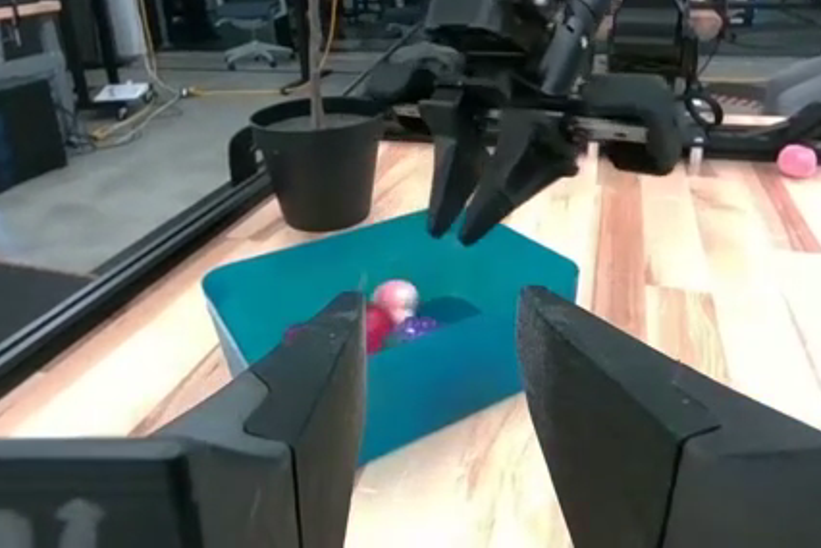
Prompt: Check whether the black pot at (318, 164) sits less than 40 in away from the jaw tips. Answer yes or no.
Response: yes

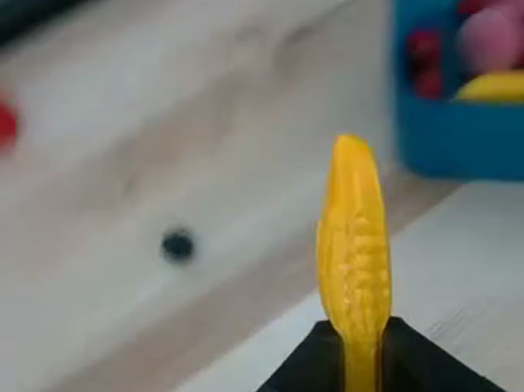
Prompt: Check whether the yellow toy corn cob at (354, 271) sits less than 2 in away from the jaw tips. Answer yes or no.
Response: yes

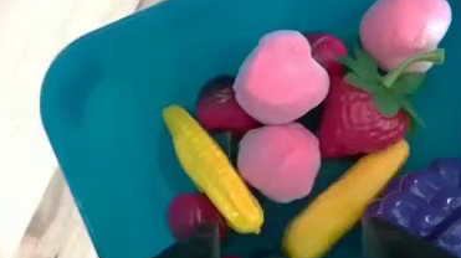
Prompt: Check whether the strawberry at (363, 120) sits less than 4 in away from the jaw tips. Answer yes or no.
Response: yes

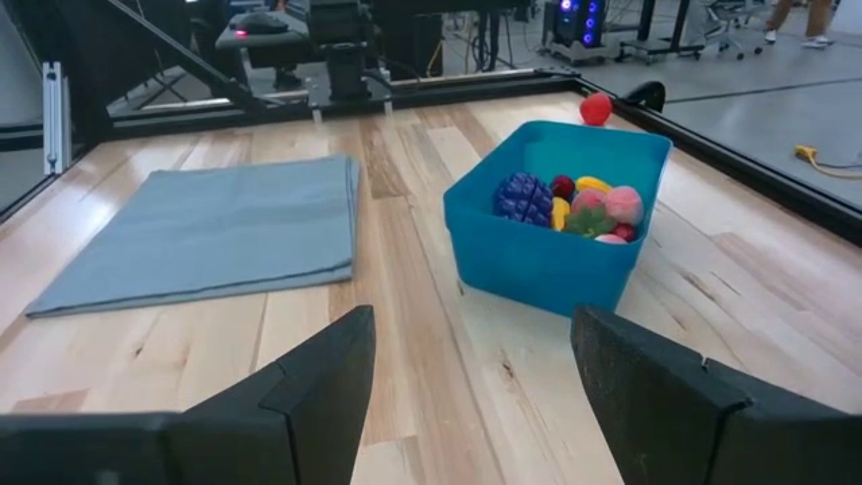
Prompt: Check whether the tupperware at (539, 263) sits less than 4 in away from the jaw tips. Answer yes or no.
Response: no

